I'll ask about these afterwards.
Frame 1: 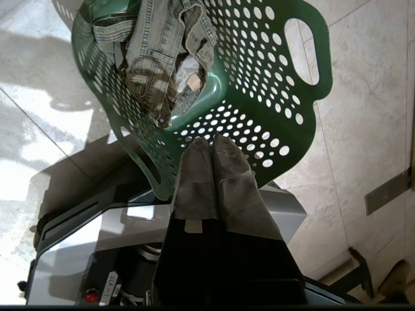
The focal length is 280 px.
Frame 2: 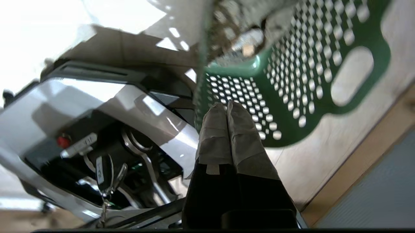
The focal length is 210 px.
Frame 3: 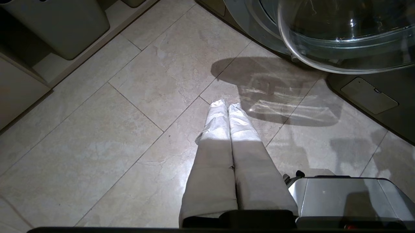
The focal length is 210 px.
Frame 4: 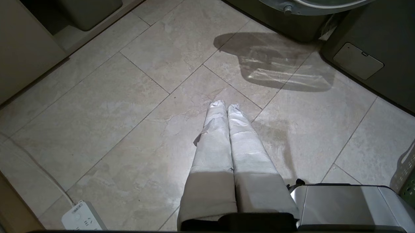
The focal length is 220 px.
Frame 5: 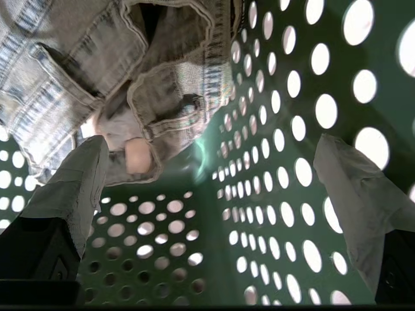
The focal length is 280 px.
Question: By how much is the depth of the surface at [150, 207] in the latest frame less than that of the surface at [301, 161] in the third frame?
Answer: 41.6 cm.

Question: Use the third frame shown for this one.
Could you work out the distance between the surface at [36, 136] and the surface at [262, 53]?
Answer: ~101.1 cm.

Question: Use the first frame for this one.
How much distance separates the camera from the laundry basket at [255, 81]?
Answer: ~59.0 cm.

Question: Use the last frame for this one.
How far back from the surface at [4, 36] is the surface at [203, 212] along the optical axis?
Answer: ~20.4 cm.

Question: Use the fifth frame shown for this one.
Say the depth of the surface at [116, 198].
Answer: ~38.8 cm.

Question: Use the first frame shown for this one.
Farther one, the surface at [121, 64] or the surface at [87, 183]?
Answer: The surface at [87, 183].

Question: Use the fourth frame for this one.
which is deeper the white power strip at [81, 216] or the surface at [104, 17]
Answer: The surface at [104, 17].

